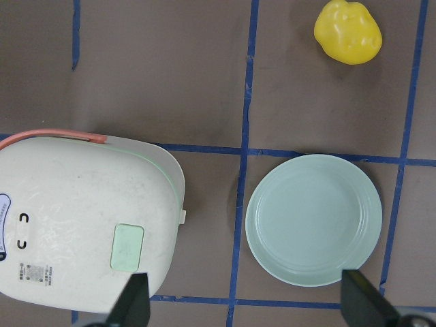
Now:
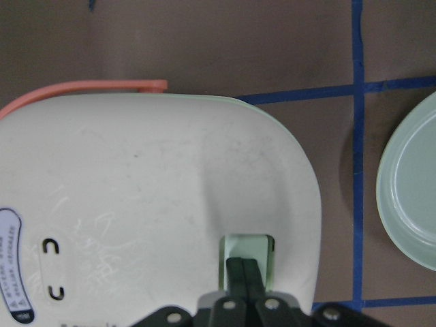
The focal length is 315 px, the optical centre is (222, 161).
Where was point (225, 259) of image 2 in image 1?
[117, 236]
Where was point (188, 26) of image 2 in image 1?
[137, 93]
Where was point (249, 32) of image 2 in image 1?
[177, 104]
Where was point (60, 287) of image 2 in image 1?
[24, 241]
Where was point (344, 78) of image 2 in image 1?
[235, 143]
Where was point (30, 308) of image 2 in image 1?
[4, 252]
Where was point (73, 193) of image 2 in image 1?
[42, 191]
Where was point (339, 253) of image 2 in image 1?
[222, 262]
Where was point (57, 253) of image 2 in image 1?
[27, 222]
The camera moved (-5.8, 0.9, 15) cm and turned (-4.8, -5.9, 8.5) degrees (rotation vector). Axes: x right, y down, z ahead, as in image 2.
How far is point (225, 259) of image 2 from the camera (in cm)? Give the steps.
Match in image 1: (117, 236)
Lens distortion: small
Corrected for the turn = (117, 236) rotated by (4.8, 5.9, -8.5) degrees = (163, 219)
Shift in x = 163 − 225 = -62 px
Pixels from centre = 163 − 222 = -59 px
Depth = (focal length × move right − pixels from centre × move ahead) / shift = (315 × (-5.8) − (-59) × 15) / (-62) = (-1827 − (-885)) / (-62) = -942 / (-62) = 15.2 cm
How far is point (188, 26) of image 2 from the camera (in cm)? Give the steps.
Match in image 1: (137, 93)
Lens distortion: small
Corrected for the turn = (137, 93) rotated by (4.8, 5.9, -8.5) degrees = (159, 78)
Shift in y = 78 − 26 = 52 px
Pixels from centre = 78 − 161 = -83 px
Depth = (focal length × move down − pixels from centre × move ahead) / shift = (315 × 0.9 − (-83) × 15) / 52 = (283.5 − (-1245)) / 52 = 1528.5 / 52 = 29.4 cm
